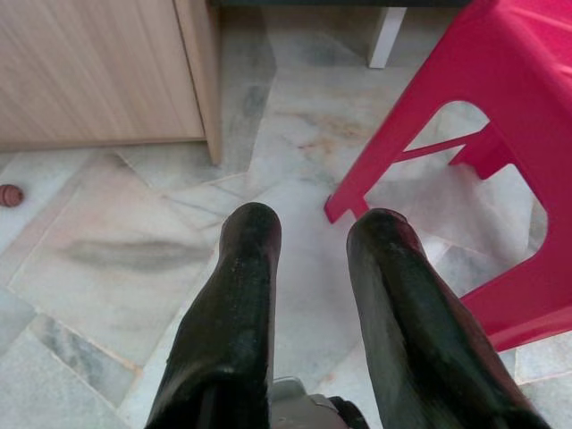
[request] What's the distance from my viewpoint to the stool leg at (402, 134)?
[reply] Approximately 42.9 centimetres
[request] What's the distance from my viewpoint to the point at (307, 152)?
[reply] Approximately 75.6 centimetres
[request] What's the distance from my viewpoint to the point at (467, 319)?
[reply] Approximately 6.3 centimetres
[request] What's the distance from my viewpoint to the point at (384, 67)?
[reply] Approximately 88.2 centimetres
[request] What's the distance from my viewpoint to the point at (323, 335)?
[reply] Approximately 59.8 centimetres
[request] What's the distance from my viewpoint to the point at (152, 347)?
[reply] Approximately 57.4 centimetres
